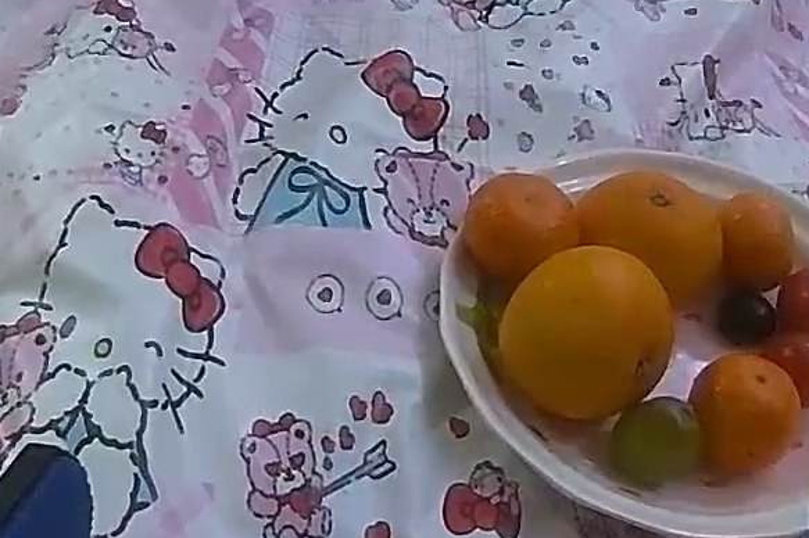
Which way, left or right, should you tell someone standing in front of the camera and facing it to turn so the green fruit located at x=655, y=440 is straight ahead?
left
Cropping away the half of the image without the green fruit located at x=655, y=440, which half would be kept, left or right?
right
